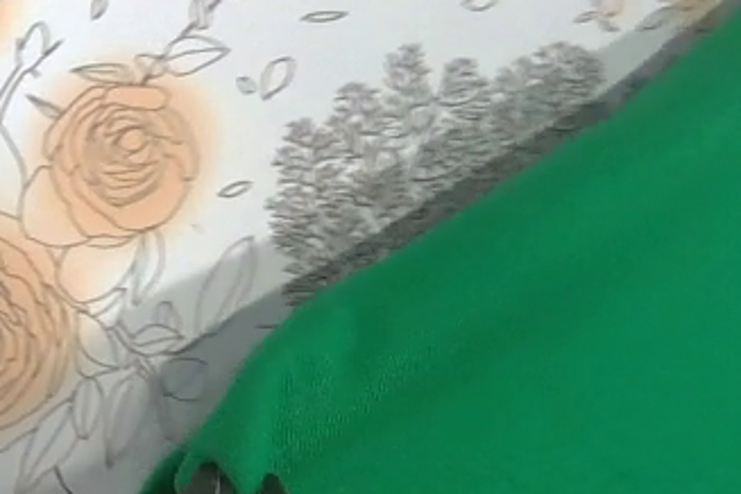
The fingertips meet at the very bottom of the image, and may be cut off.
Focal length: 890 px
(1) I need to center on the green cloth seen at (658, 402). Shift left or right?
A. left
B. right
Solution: B
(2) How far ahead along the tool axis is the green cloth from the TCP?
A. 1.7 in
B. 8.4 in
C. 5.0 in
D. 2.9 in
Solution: A
